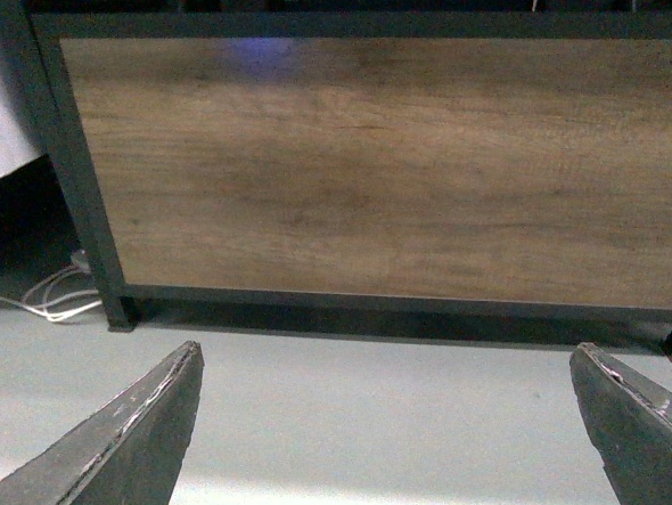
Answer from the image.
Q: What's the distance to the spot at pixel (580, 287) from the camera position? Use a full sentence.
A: Looking through the camera, the spot at pixel (580, 287) is about 27.9 in away.
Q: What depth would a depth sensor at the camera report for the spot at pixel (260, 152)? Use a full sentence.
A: The estimated depth of the spot at pixel (260, 152) from the camera is 25.3 in.
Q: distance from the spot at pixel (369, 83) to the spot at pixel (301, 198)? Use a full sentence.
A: Measured point to point, the spot at pixel (369, 83) and the spot at pixel (301, 198) are 7.5 in apart.
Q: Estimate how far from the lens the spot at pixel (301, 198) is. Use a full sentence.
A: The range from the camera to the spot at pixel (301, 198) is 26.6 in.
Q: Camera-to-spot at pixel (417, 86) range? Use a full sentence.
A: Seen from the camera, the spot at pixel (417, 86) lies at a depth of 22.7 in.
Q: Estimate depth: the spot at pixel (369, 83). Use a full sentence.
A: Along the camera's viewing axis, the spot at pixel (369, 83) is 22.9 in out.
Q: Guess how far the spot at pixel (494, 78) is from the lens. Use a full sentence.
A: Seen from the camera, the spot at pixel (494, 78) lies at a depth of 22.1 in.
